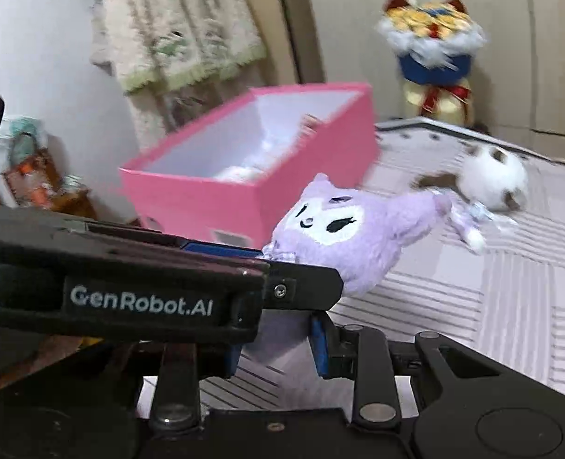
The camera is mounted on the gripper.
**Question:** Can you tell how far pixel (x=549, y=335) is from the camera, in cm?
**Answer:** 21.3 cm

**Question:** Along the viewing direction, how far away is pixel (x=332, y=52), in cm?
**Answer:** 104.3 cm

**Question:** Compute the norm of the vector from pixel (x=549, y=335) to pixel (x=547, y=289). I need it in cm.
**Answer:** 5.4 cm

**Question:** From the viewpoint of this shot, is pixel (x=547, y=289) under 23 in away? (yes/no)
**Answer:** yes

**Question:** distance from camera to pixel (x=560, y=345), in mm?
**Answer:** 203 mm

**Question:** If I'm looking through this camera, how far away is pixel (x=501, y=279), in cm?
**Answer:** 27.5 cm

